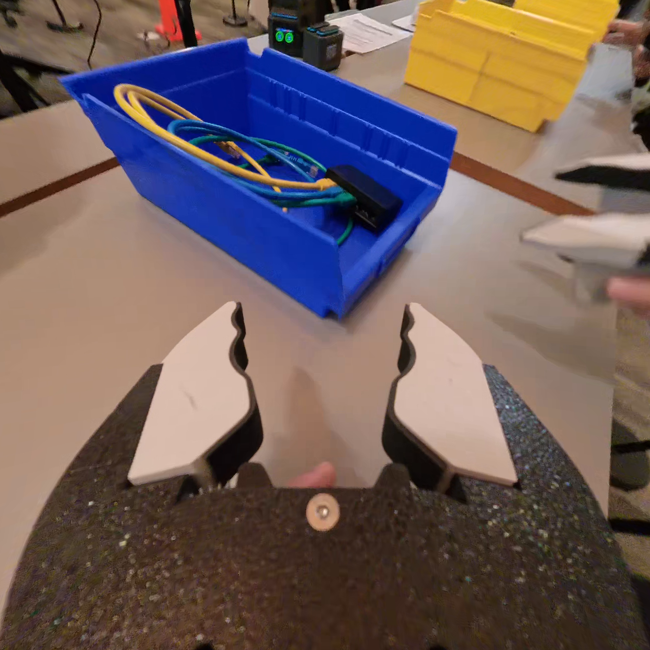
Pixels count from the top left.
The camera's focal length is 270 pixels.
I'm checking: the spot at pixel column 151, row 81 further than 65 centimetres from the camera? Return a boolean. False
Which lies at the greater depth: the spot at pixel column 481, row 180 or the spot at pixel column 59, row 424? spot at pixel column 481, row 180
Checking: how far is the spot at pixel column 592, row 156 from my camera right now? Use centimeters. 47.1
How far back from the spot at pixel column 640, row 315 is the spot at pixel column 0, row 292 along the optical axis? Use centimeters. 5.0
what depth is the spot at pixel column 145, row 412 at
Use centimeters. 7.1
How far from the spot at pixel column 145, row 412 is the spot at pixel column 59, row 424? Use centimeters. 18.4
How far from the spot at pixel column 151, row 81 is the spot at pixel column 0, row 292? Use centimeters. 24.0
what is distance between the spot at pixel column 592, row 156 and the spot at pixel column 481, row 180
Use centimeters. 23.0
